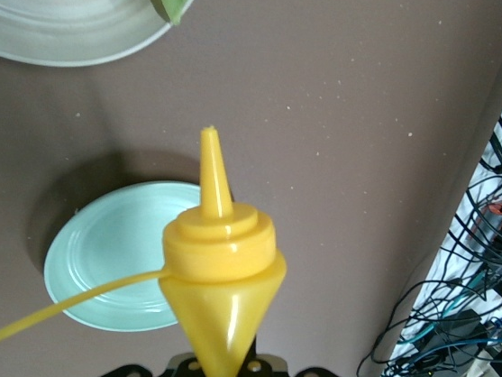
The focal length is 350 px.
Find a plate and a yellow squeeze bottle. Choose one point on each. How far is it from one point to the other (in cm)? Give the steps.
Plate: pixel (110, 241), depth ≈ 32.9 cm
Yellow squeeze bottle: pixel (224, 266), depth ≈ 10.7 cm
Gap across the image ≈ 13.0 cm
Depth gap = 32.9 − 10.7 = 22.2 cm
Total distance = √(gap across the image² + depth gap²) = √(13.0² + 22.2²) = 25.7 cm
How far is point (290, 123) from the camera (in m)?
0.340
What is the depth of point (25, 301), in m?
0.343
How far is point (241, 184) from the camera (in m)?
0.362
